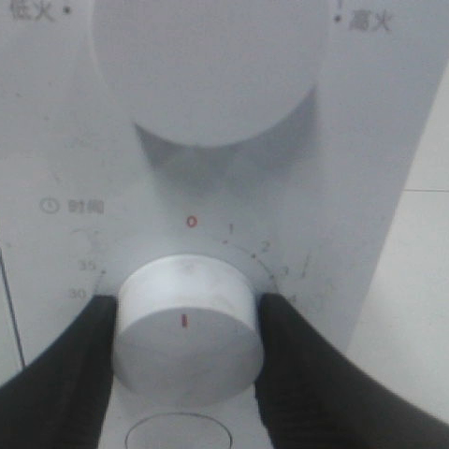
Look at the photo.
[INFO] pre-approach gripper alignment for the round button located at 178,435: left by 0.1 centimeters / down by 5.4 centimeters
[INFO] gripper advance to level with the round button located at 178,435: 1.7 centimeters
